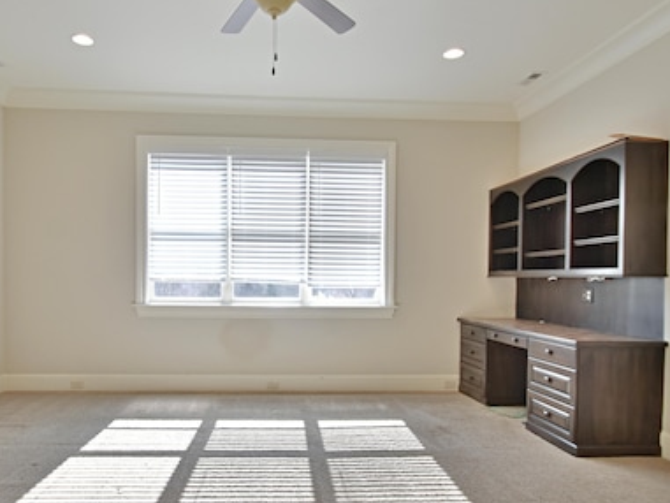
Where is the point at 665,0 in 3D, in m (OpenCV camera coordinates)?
(2.08, -1.57, 3.40)

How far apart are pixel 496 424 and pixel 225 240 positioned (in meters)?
3.04

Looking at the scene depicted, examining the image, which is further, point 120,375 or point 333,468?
point 120,375

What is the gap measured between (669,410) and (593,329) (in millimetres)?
781

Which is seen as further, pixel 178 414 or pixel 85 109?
pixel 85 109

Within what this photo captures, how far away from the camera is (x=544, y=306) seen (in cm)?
475

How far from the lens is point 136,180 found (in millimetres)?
4826

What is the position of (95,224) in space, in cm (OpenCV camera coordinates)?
(-245, -27, 475)

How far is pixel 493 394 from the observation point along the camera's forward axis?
15.1 feet

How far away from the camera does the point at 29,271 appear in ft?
15.2

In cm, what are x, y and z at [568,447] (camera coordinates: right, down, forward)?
(159, 136, 338)

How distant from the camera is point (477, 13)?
345 centimetres

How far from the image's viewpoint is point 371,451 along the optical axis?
10.8 feet

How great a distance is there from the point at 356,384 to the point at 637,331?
250cm

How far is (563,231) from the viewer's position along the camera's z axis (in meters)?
4.55

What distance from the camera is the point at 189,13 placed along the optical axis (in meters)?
3.32

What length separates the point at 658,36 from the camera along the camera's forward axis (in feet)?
12.0

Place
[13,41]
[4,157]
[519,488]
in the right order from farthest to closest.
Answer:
[4,157]
[13,41]
[519,488]

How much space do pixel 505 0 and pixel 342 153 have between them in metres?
2.17

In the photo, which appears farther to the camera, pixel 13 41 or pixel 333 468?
pixel 13 41

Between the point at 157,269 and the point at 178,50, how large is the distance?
2.11 m

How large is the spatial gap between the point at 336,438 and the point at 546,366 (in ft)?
5.46

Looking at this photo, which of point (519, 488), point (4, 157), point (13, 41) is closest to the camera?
point (519, 488)
